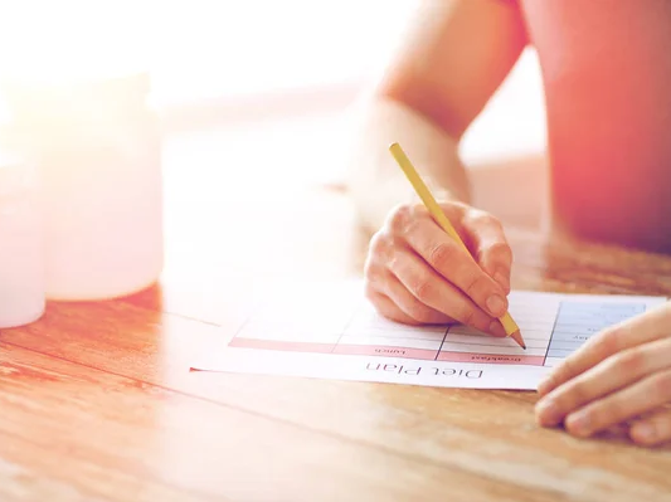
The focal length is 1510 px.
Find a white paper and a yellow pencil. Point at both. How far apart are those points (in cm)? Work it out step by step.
White paper: pixel (409, 350), depth ≈ 88.2 cm
Yellow pencil: pixel (447, 227), depth ≈ 91.8 cm
Gap in the image plane ≈ 7.7 cm
Depth gap = 91.8 − 88.2 = 3.6 cm
Total distance = √(gap in the image plane² + depth gap²) = √(7.7² + 3.6²) = 8.5 cm
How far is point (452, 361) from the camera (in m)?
0.862
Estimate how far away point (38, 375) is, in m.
0.856
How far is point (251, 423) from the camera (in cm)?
79.6
